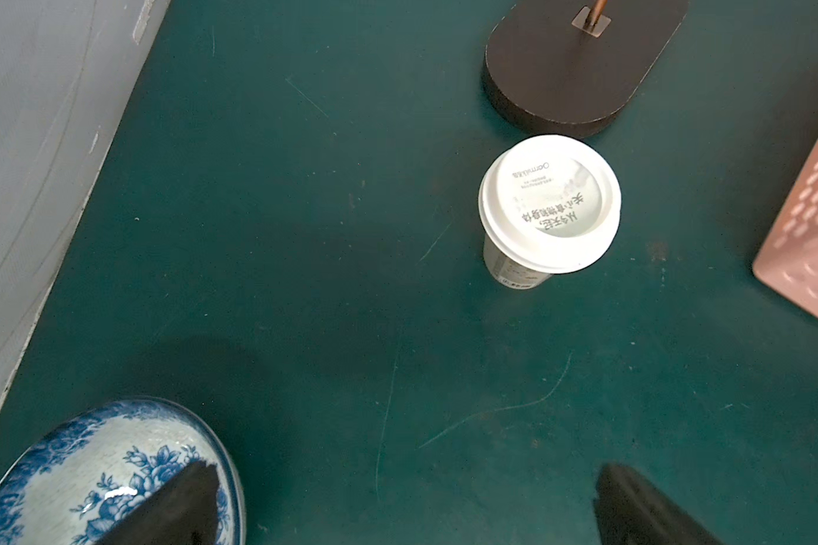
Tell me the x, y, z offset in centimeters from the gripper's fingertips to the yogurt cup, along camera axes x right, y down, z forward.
(7.4, -8.3, 11.0)
